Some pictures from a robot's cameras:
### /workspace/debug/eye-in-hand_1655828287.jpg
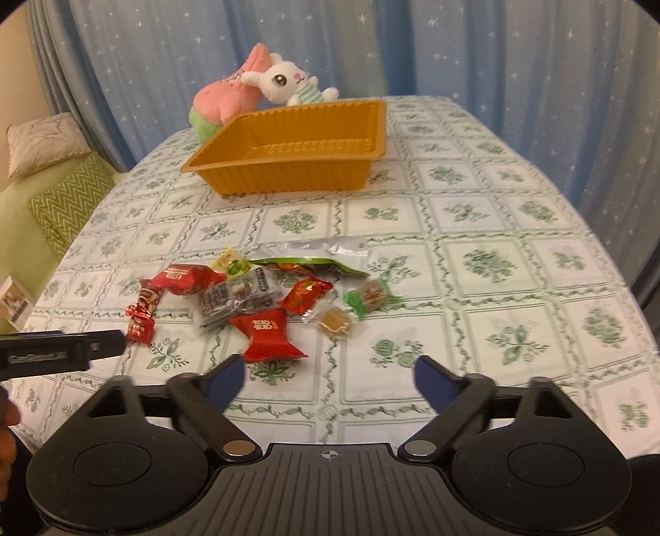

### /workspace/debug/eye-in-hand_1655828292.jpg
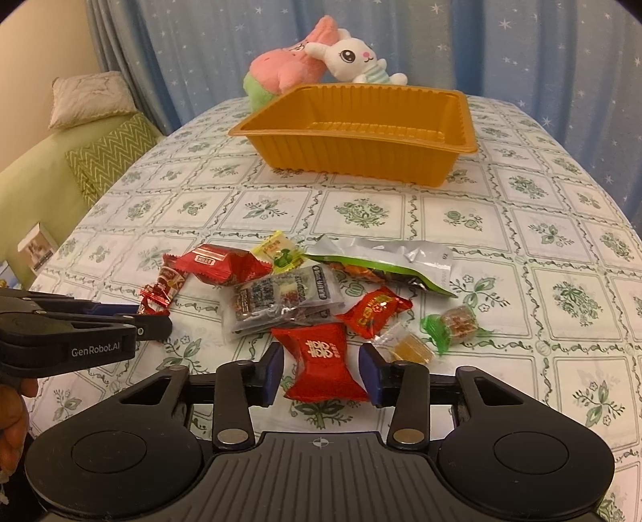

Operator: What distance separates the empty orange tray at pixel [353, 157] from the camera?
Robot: The depth is 29.4 cm.
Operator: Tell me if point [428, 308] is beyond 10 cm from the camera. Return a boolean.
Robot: True
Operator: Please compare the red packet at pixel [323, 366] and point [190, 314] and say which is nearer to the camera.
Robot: The red packet at pixel [323, 366] is closer.
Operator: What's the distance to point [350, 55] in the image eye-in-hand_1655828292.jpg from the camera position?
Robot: That's 43.1 cm.
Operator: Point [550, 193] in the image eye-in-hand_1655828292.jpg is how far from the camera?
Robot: 27.6 cm.
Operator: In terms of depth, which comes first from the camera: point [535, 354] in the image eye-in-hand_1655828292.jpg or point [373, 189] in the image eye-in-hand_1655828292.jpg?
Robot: Point [535, 354] in the image eye-in-hand_1655828292.jpg is in front.
